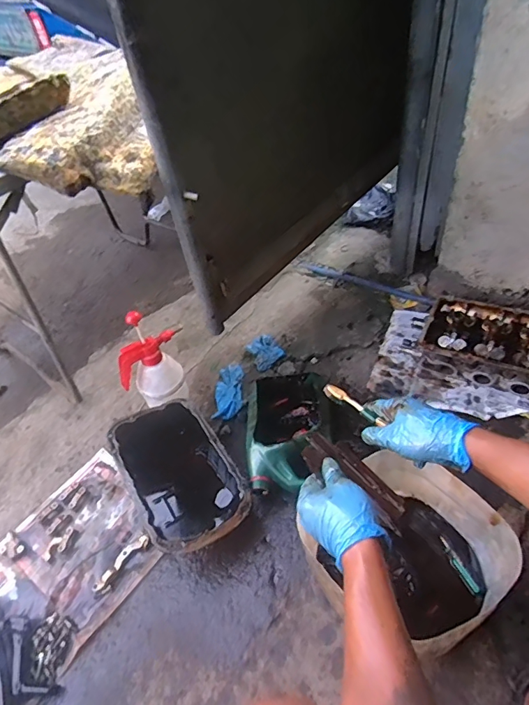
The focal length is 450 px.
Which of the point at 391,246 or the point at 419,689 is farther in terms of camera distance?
the point at 391,246

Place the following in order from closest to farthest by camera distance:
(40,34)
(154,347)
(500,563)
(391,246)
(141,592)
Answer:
(500,563) → (141,592) → (154,347) → (391,246) → (40,34)

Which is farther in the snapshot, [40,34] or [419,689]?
[40,34]

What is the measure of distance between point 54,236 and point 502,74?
5.484 feet

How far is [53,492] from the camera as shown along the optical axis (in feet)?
3.491

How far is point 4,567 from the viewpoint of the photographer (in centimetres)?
95.8

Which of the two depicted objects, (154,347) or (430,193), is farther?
(430,193)

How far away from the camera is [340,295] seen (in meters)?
1.413

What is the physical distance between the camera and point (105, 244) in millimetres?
1738

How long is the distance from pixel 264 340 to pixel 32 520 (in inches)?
28.31

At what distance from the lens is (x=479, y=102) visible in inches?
36.77

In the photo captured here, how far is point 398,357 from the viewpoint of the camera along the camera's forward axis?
121.1 centimetres

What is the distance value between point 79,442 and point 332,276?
35.05 inches

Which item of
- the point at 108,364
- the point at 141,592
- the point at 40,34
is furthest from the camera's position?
the point at 40,34

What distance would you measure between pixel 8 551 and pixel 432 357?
3.450 feet

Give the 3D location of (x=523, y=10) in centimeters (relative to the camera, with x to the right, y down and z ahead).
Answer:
(45.4, -60.0, 79.7)

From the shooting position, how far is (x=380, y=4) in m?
1.052

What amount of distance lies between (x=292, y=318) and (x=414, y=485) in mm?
643

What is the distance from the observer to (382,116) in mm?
1171

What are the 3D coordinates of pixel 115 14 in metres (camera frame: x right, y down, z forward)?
(-0.210, -0.477, 0.642)

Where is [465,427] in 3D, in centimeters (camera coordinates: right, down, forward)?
(21.7, 8.1, 49.2)

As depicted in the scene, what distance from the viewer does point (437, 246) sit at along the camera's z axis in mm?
1270

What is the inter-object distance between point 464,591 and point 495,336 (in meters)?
0.561
